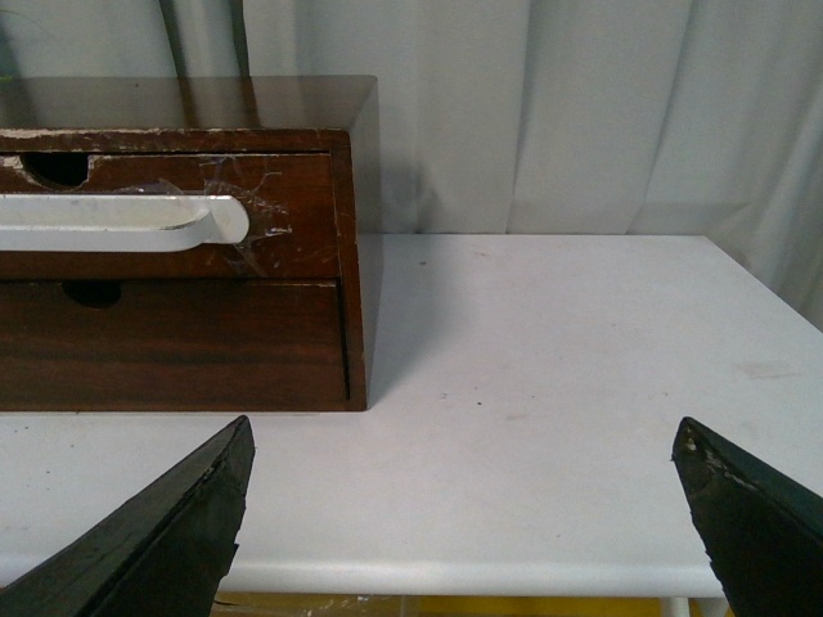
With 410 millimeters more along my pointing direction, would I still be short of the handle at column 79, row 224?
no

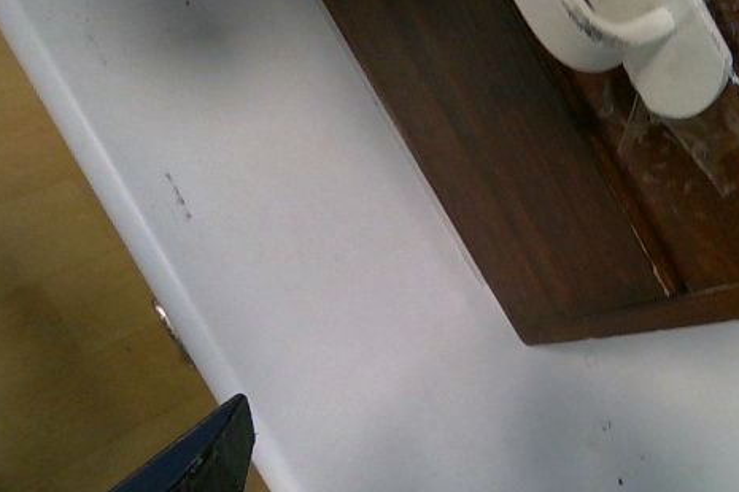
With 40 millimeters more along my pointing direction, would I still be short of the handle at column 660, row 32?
yes

